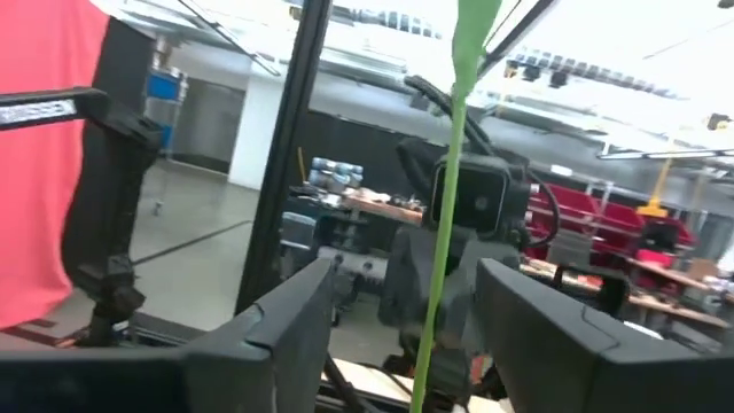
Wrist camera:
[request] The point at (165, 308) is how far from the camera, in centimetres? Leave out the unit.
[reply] 234.5
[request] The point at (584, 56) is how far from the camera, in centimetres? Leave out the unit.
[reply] 359.1
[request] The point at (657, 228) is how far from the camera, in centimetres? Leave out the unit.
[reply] 391.8
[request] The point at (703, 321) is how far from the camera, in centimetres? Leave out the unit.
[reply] 281.4
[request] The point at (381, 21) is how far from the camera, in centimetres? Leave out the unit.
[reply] 363.9
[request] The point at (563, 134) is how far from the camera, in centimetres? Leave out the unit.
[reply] 419.8
